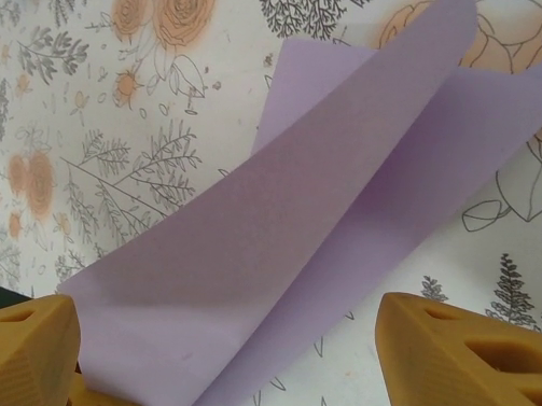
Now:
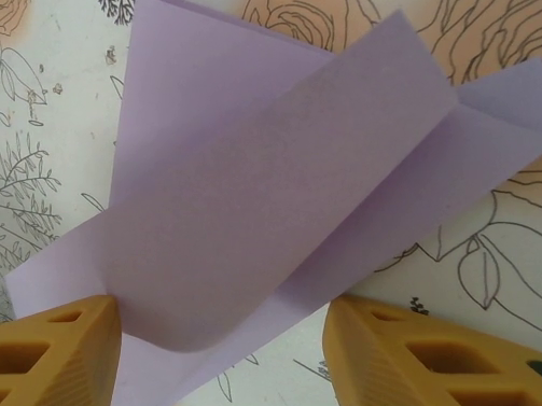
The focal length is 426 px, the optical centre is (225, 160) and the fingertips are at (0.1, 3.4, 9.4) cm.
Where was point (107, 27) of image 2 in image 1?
[269, 39]
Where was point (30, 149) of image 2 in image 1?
[181, 133]
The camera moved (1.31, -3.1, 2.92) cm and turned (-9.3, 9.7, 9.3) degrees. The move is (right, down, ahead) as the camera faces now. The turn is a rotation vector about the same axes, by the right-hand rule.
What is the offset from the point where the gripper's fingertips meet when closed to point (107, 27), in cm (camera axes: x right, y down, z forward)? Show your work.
In image 1: (269, 39)
Lens distortion: small
With the camera's turn undone = (269, 39) rotated by (9.3, -9.7, -9.3) degrees = (170, -40)
Disparity in y = -40 - 27 = -67 px
Pixels from centre = -40 - 160 = -200 px
Depth = (focal length * move down - pixels from centre * move ahead) / disparity = (426 * (-3.1) - (-200) * 2.92) / (-67) = (-1320.6 - (-584)) / (-67) = -736.6 / (-67) = 11.0 cm
Right of the camera = (x - centre x) * depth / focal length = (107 - 225) * 11.0 / 426 = -3.0 cm
Down from the camera = (y - centre y) * depth / focal length = (27 - 160) * 11.0 / 426 = -3.4 cm
From the fingertips = (right, down, depth) - fingertips = (-3.0, -3.4, 11.0) - (0.1, 3.4, 9.4) = (-3.1, -6.8, 1.6) cm
Is that point where the fingertips would close? no
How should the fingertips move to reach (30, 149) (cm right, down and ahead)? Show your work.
In image 1: (181, 133)
Lens distortion: small
With the camera's turn undone = (181, 133) rotated by (9.3, -9.7, -9.3) degrees = (94, 74)
Disparity in y = 74 - 149 = -75 px
Pixels from centre = 74 - 160 = -86 px
Depth = (focal length * move down - pixels from centre * move ahead) / disparity = (426 * (-3.1) - (-86) * 2.92) / (-75) = (-1320.6 - (-251.12)) / (-75) = -1069.48 / (-75) = 14.3 cm
Right of the camera = (x - centre x) * depth / focal length = (30 - 225) * 14.3 / 426 = -6.5 cm
Down from the camera = (y - centre y) * depth / focal length = (149 - 160) * 14.3 / 426 = -0.4 cm
From the fingertips = (right, down, depth) - fingertips = (-6.5, -0.4, 14.3) - (0.1, 3.4, 9.4) = (-6.6, -3.8, 4.9) cm
Is that point where the fingertips would close? no
